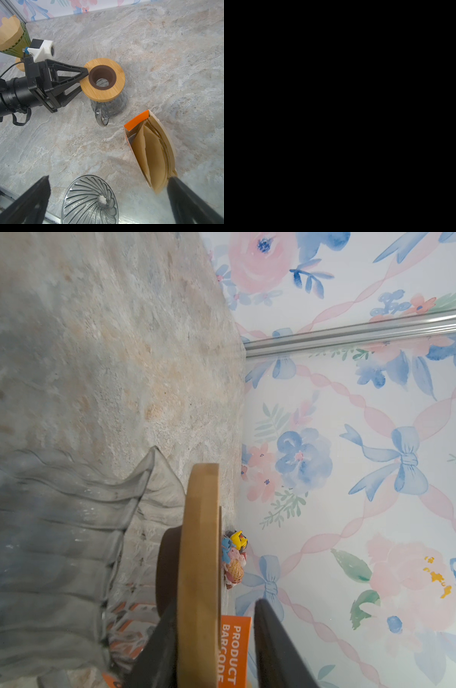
How far does the brown insert @ (102, 79) sit to either side of the jaws in inches? Answer in a sentence.
Answer: Relative to the jaws, the side-to-side position of the brown insert @ (102, 79) is 0.5 inches to the left.
Determine if the end effector, advanced 20 inches along its pointing direction, would still be short of the brown insert @ (102, 79). Answer yes or no.
Answer: no
Does the hand have to go higher or lower in its camera image to point at the brown insert @ (102, 79)? Answer in a sentence.
Answer: Judging by the wrist camera, the tool tip reaches alignment with the brown insert @ (102, 79) by moving up.
